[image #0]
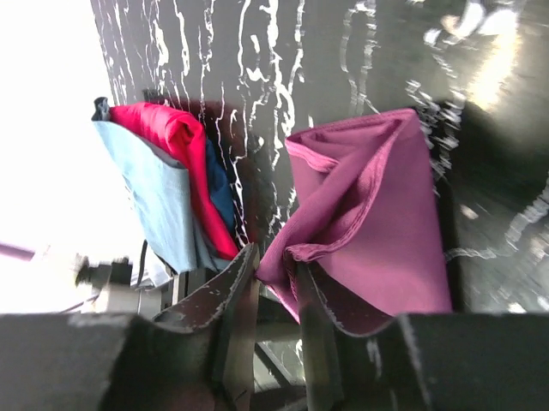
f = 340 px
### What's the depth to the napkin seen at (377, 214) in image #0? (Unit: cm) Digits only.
14.7

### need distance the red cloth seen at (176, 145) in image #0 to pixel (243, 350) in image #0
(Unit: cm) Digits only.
23.3

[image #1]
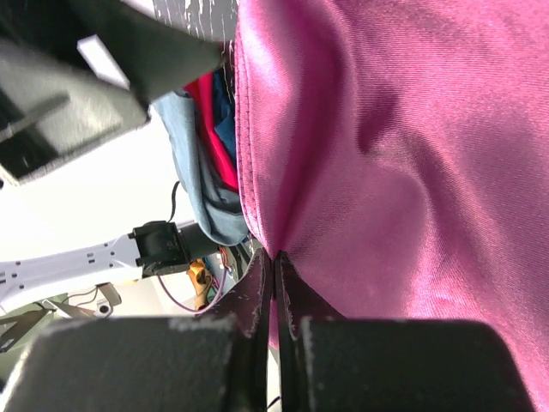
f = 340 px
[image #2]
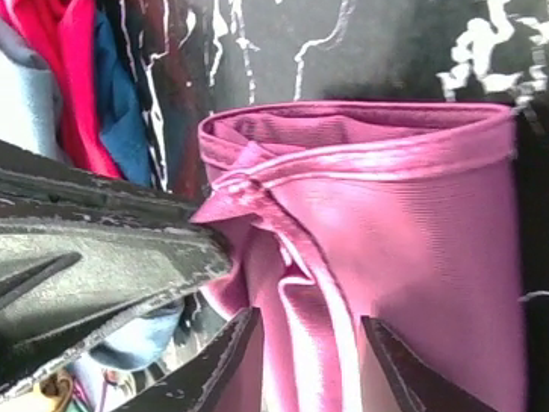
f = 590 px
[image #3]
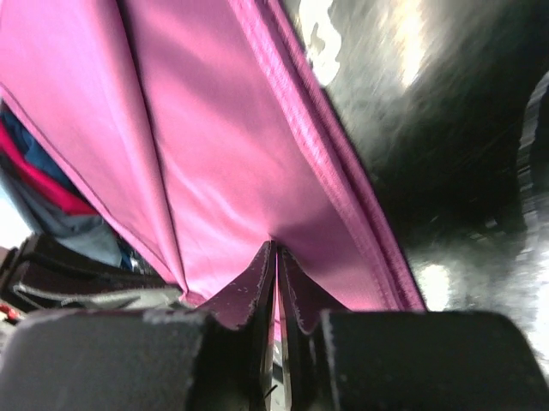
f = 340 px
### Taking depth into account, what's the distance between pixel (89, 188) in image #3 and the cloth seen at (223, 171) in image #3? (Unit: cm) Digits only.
16.7

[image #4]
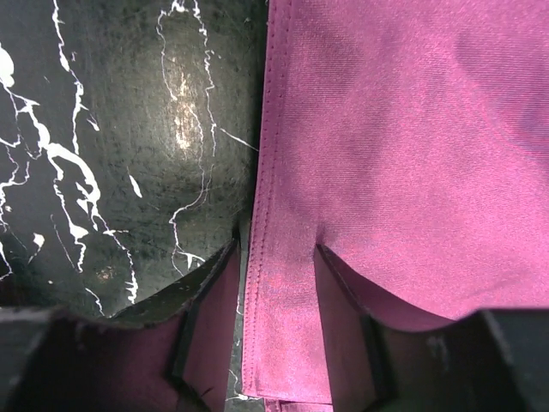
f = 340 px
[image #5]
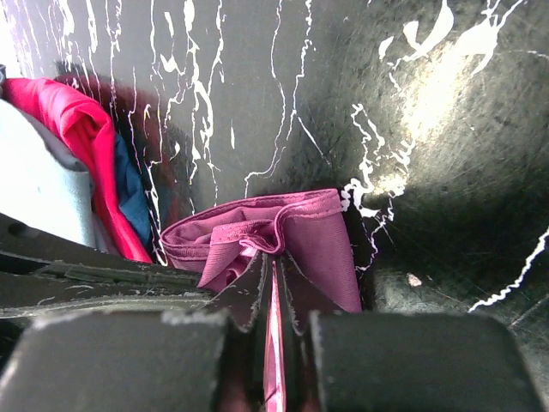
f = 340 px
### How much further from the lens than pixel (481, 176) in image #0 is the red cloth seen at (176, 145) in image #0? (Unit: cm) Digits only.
16.6

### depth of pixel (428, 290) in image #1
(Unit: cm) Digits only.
14.4

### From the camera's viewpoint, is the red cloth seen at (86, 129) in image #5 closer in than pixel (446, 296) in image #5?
nope

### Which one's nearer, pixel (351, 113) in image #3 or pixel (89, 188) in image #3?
pixel (351, 113) in image #3

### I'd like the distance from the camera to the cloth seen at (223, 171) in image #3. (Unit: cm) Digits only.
14.6

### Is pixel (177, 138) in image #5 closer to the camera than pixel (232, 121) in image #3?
nope

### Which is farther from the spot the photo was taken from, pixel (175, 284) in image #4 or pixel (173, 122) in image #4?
pixel (173, 122) in image #4

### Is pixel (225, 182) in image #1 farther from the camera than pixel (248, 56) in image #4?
yep

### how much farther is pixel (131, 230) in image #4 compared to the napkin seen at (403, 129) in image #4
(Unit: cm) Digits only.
2.8

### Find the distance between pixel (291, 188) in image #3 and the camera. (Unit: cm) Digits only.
12.2

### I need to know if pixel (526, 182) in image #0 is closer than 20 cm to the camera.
yep

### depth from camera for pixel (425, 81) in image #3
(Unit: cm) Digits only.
7.0

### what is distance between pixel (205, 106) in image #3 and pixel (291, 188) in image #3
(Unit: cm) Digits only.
4.5

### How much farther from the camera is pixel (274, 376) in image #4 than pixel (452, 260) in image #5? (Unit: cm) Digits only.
8.5

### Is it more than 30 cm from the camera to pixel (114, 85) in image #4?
nope

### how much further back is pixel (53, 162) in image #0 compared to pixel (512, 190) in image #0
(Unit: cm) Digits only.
46.1

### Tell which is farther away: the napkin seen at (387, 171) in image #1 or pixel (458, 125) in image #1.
napkin seen at (387, 171) in image #1

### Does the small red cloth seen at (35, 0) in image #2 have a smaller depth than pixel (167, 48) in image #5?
nope

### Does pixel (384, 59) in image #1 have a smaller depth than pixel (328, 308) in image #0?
nope

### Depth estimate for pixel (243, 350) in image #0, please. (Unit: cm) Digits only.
11.2

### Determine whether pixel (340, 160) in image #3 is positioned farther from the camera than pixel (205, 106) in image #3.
nope

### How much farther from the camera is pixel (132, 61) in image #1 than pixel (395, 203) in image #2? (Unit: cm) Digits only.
10.1

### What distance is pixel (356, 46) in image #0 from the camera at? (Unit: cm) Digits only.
16.2

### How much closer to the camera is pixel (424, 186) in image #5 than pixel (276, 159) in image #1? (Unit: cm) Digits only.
2.7

